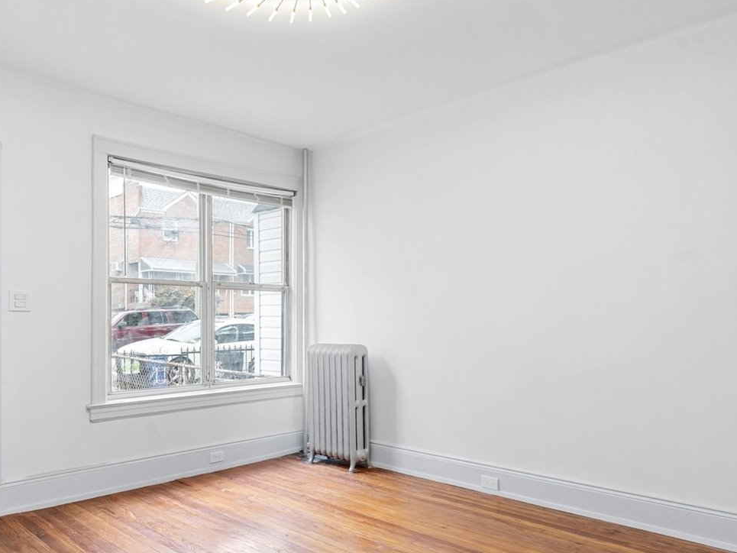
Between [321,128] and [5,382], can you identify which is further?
[321,128]

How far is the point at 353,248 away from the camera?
5418 mm

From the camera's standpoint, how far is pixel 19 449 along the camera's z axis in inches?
151

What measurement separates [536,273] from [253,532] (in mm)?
2369

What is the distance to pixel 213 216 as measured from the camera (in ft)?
17.1

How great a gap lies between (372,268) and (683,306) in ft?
7.78

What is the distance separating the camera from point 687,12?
3.47m

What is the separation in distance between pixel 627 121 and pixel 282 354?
3349 mm

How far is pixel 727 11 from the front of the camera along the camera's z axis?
136 inches

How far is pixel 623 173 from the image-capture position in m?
3.87

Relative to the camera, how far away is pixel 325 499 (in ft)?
13.6

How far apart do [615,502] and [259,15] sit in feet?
11.0

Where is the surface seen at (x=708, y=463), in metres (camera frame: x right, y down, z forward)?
(1.80, 1.01, 3.47)

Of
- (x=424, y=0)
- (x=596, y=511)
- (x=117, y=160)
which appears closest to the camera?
(x=424, y=0)

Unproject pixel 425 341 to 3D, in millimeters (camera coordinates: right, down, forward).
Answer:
(418, 501, 4842)

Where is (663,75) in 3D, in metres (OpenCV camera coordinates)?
(1.63, -1.11, 3.75)

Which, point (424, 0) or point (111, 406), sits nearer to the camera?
point (424, 0)

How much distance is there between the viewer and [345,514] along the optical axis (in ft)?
12.6

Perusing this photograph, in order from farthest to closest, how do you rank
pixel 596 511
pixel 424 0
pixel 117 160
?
pixel 117 160 → pixel 596 511 → pixel 424 0

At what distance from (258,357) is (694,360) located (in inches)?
134

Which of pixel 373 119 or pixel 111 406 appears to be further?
pixel 373 119

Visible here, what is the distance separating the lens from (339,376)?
511 centimetres

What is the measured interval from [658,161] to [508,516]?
2241 mm
